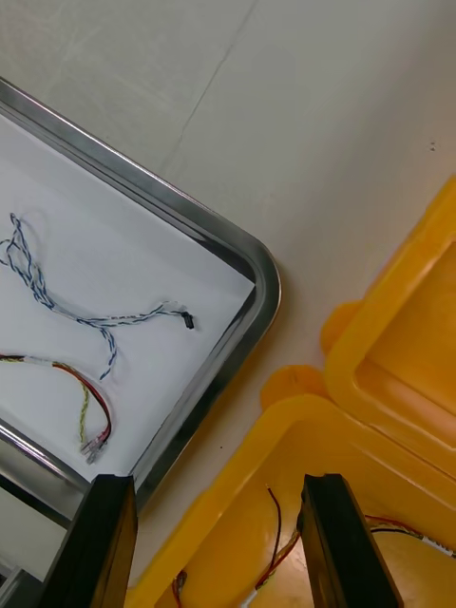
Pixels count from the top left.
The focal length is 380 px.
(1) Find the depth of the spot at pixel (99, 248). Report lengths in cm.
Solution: It's roughly 26.6 cm from the lens.
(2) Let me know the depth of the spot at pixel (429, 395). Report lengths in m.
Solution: Close to 0.257 m.
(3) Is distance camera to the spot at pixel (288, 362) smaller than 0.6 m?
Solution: yes
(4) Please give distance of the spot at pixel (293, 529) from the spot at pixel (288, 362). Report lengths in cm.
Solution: The distance is about 13.6 cm.
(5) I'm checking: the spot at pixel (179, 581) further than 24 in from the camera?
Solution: no
